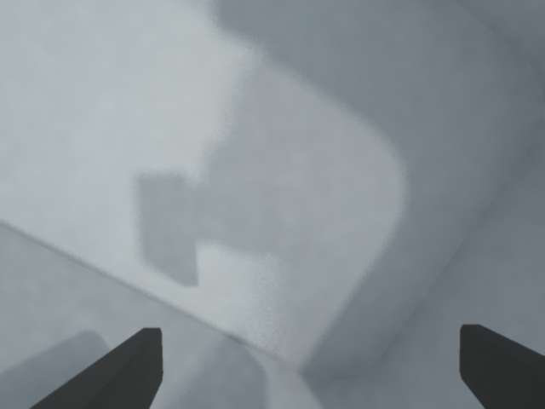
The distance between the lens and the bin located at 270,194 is 18.9 cm.
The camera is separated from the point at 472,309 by 17.8 cm.
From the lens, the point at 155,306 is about 19.1 cm away.
